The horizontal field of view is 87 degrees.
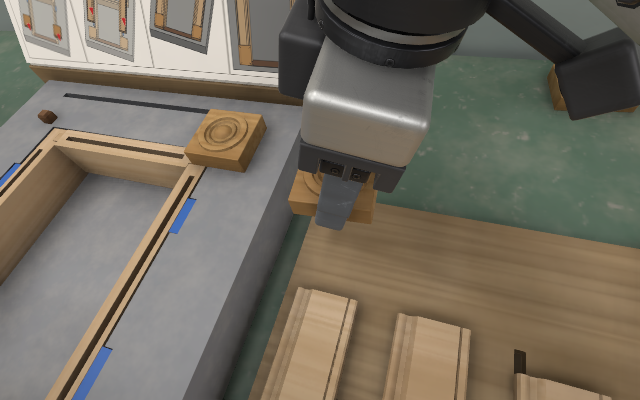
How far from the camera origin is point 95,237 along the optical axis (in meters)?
0.381

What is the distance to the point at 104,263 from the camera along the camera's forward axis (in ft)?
1.184

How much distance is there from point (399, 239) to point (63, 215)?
15.35 inches

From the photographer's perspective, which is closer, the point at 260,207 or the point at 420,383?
the point at 420,383

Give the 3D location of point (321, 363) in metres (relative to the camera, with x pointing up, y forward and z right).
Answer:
(-0.127, 0.266, 0.001)

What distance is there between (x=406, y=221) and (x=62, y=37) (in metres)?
0.465

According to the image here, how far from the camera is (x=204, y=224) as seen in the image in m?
0.302

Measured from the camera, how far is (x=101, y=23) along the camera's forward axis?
39.2cm

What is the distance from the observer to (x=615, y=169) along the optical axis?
35.0 centimetres

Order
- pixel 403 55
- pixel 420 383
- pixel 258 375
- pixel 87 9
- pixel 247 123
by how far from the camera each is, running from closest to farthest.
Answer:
1. pixel 403 55
2. pixel 420 383
3. pixel 258 375
4. pixel 247 123
5. pixel 87 9

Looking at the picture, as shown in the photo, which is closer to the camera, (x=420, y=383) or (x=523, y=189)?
(x=420, y=383)

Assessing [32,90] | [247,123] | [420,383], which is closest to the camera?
[420,383]

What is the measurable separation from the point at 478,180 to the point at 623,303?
157 mm

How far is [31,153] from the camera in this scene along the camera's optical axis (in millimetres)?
388

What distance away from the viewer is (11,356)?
320 mm

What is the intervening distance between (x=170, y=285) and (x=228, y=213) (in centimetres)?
7.5

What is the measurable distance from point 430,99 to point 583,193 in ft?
1.014

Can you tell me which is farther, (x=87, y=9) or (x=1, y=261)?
(x=87, y=9)

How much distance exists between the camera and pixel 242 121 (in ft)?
1.091

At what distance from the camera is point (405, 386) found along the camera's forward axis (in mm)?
251

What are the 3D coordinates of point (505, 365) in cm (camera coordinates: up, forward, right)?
(-12.7, 26.1, 14.2)

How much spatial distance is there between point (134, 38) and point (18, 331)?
0.327 meters

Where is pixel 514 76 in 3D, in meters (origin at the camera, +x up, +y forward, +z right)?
(0.160, 0.441, 0.252)
